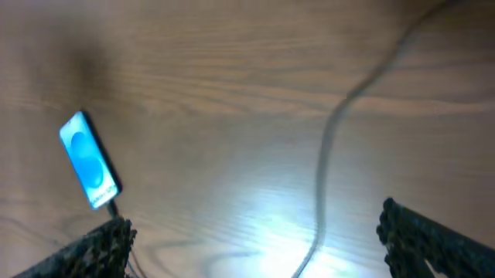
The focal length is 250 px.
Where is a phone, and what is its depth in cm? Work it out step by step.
Location: (81, 142)
Edge pixels: (71, 119), (108, 201)
Span in pixels = √((108 − 71)² + (201 − 119)²) = 90 px
Real span ≈ 15.5 cm
Distance from the camera = focal length × real span / span in pixels = 250 × 15.5 / 90 = 43.1 cm
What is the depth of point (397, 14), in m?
0.254
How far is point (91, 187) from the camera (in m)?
0.419
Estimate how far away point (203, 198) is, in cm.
35.1
